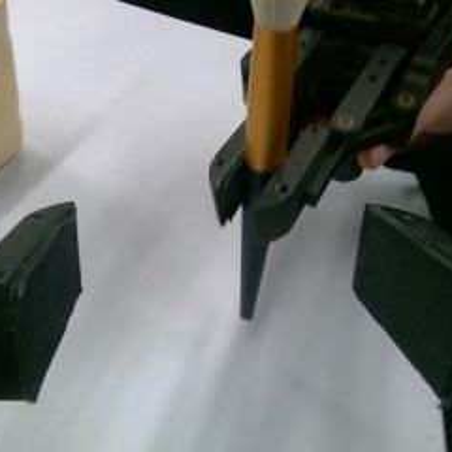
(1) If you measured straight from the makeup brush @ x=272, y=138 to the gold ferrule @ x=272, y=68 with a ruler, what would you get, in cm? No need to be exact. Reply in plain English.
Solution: The real-world distance between the makeup brush @ x=272, y=138 and the gold ferrule @ x=272, y=68 is approximately 2 cm.
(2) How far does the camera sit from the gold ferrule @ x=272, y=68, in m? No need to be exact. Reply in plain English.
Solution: The gold ferrule @ x=272, y=68 has a depth from the camera of 0.11 m.
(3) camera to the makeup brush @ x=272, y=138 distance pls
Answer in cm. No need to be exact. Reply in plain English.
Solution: The makeup brush @ x=272, y=138 has a depth from the camera of 13 cm.
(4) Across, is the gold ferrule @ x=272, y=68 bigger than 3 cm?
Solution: no
